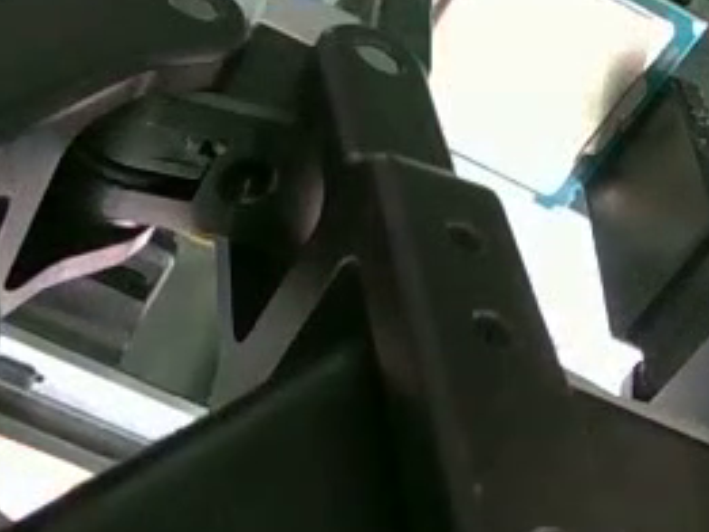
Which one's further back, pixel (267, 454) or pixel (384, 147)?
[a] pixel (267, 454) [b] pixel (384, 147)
b
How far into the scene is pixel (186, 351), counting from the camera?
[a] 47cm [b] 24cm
b
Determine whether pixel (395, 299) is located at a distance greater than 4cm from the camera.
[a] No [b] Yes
b
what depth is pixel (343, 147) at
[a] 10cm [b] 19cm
a
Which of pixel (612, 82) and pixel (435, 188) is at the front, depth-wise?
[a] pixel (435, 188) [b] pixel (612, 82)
a
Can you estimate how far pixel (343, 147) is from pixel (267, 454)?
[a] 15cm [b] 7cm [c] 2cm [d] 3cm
d
